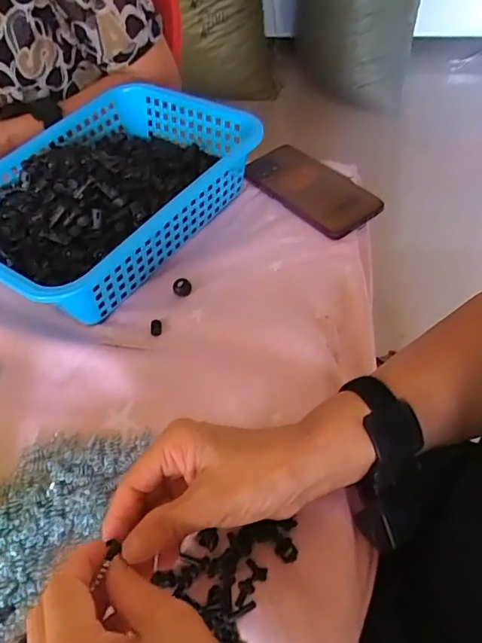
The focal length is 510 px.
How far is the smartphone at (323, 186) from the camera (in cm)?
57.4
